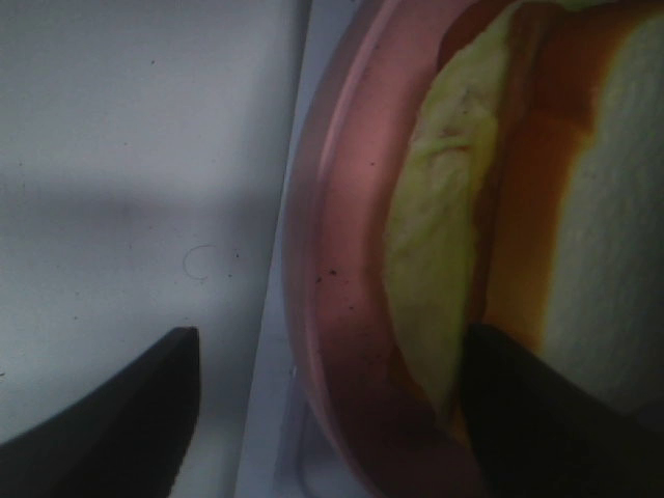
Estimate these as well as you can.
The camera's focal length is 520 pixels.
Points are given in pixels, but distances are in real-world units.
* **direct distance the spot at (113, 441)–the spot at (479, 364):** 7 cm
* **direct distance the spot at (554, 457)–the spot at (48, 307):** 16 cm
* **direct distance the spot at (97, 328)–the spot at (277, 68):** 11 cm
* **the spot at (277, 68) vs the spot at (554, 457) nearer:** the spot at (554, 457)
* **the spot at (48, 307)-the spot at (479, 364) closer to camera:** the spot at (479, 364)
